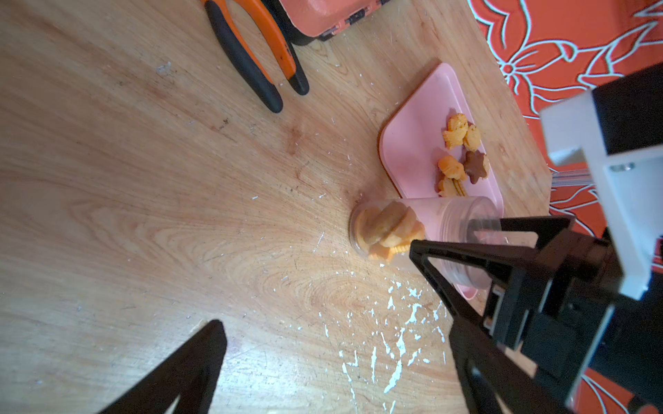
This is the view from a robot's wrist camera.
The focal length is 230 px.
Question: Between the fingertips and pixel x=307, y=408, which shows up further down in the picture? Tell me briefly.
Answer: In the picture, pixel x=307, y=408 appears further down.

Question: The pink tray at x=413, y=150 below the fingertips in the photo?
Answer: No.

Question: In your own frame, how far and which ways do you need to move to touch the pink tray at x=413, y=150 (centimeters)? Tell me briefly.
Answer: Head 10.7 cm to the right, 0.1 cm up and 25.1 cm forward.

